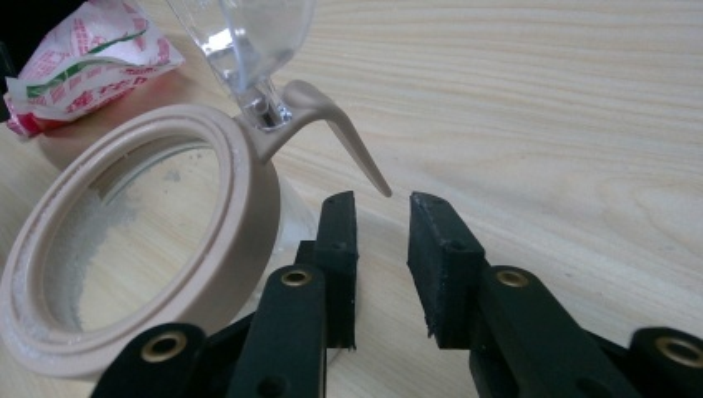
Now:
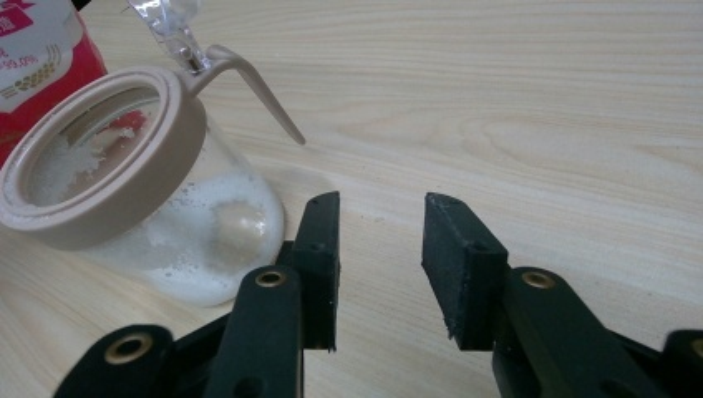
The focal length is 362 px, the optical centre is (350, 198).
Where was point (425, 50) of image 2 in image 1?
[541, 69]
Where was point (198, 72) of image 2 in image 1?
[273, 129]
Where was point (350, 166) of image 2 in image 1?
hidden
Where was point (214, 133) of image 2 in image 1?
[286, 207]
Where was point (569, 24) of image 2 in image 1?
out of view
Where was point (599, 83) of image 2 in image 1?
out of view
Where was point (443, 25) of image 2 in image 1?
[566, 35]
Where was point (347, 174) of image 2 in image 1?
hidden
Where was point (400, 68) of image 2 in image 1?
[506, 91]
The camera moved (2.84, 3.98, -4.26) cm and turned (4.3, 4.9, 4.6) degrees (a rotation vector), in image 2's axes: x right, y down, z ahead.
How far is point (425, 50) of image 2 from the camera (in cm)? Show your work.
Match in image 1: (541, 69)
Lens distortion: small
Corrected for the turn = (541, 69) rotated by (-4.3, -4.9, -4.6) degrees = (490, 90)
Shift in x = 490 − 425 = 65 px
Pixels from centre = 490 − 350 = 140 px
Depth = (focal length × move right − pixels from centre × move ahead) ÷ shift = (362 × 2.84 − 140 × (-4.26)) ÷ 65 = (1028.08 − (-596.4)) ÷ 65 = 1624.48 ÷ 65 = 25.0 cm
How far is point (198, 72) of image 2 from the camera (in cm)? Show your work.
Match in image 1: (273, 129)
Lens distortion: small
Corrected for the turn = (273, 129) rotated by (-4.3, -4.9, -4.6) degrees = (237, 163)
Shift in y = 163 − 72 = 91 px
Pixels from centre = 163 − 198 = -35 px
Depth = (focal length × move down − pixels from centre × move ahead) ÷ shift = (362 × 3.98 − (-35) × (-4.26)) ÷ 91 = (1440.76 − 149.1) ÷ 91 = 1291.66 ÷ 91 = 14.2 cm
